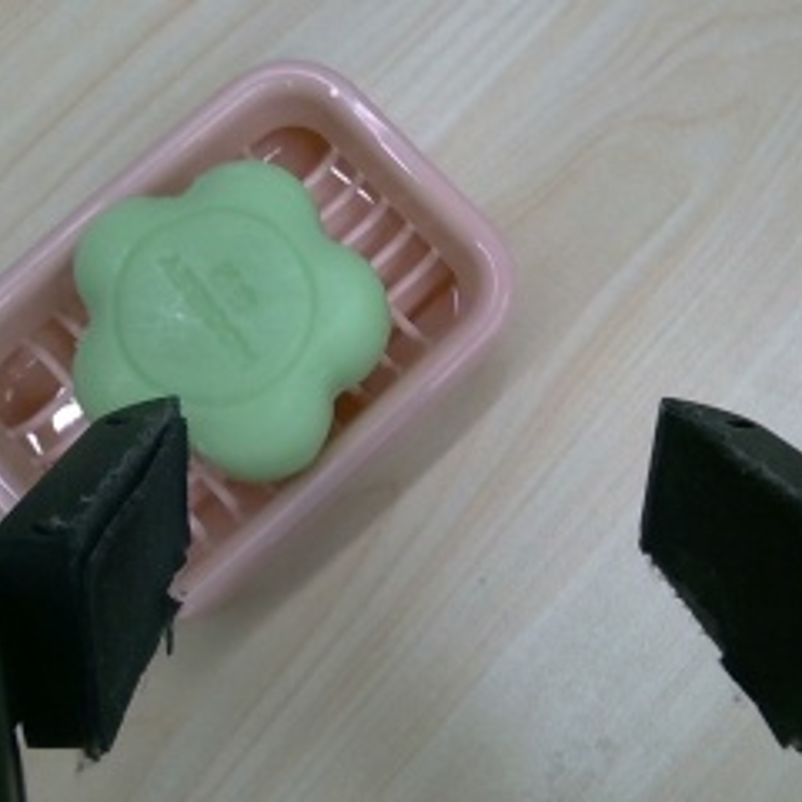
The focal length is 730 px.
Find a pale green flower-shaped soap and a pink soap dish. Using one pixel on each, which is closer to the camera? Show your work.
Pale green flower-shaped soap: at (238, 305), depth ≈ 13.8 cm
Pink soap dish: at (289, 118), depth ≈ 17.5 cm
Comparison: 13.8 < 17.5
Closer to the camera: pale green flower-shaped soap
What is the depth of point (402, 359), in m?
0.17
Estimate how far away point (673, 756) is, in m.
0.18
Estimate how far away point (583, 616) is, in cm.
18.3
